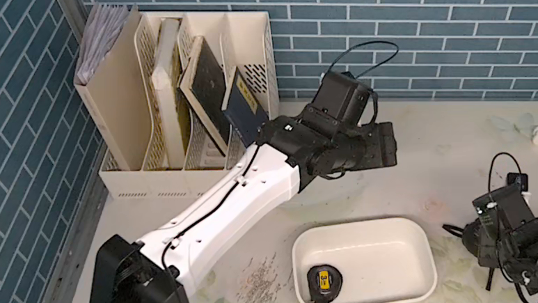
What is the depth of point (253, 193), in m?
0.535
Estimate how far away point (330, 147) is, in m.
0.617
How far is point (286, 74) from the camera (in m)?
1.191
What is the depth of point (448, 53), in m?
1.160
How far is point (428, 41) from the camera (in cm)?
113.7
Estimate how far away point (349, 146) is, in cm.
69.7
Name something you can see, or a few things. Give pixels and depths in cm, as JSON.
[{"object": "black yellow tape measure", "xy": [324, 281], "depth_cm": 90.5}, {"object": "white oval storage box", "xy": [383, 262], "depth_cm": 96.2}, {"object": "dark blue booklet", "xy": [243, 111], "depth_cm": 106.9}, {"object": "cream file organizer rack", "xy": [172, 103], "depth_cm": 93.3}, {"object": "black cover book", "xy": [204, 88], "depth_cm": 101.0}, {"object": "white book", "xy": [168, 81], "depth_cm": 89.9}]
